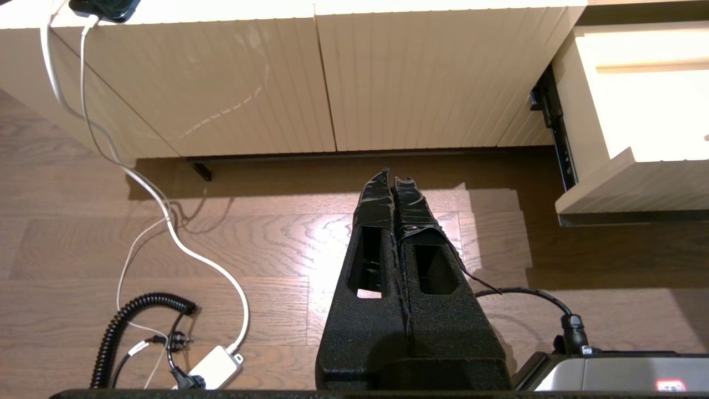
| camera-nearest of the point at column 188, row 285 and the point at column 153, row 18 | the point at column 153, row 18 |
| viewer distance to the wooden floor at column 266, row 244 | 31.1in |
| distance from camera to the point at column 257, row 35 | 17.1in |
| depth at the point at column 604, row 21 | 17.9in |
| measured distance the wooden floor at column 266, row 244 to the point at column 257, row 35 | 18.4in |
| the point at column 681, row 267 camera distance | 28.9in |
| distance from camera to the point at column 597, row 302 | 28.3in |
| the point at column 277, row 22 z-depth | 16.5in |
